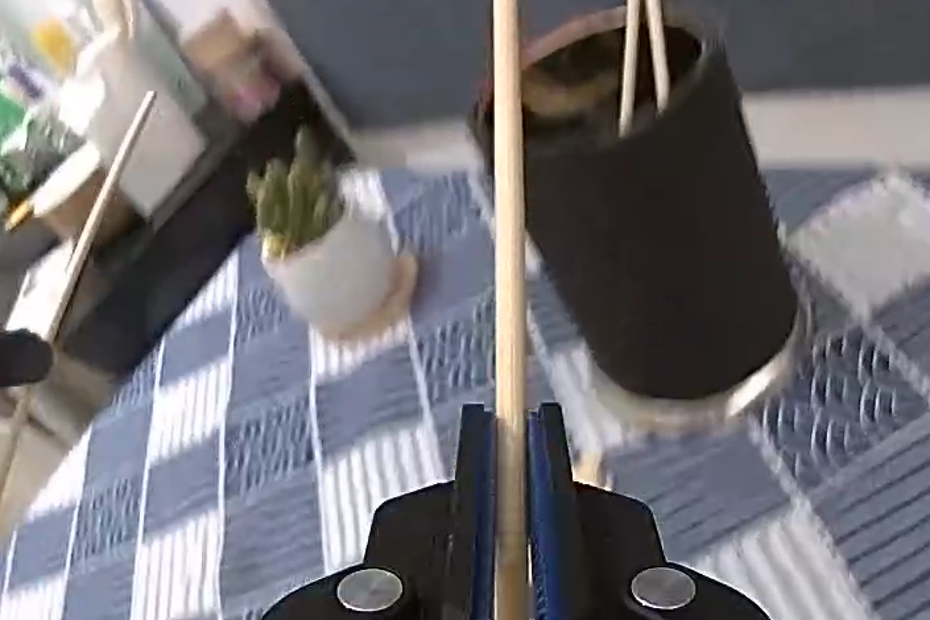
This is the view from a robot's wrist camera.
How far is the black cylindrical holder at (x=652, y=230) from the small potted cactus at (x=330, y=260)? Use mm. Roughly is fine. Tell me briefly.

Straight line: 252 mm.

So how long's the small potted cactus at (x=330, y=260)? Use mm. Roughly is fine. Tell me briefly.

close to 118 mm

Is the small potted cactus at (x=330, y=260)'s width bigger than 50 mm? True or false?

true

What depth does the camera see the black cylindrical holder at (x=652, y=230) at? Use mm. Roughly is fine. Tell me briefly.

299 mm from the camera.

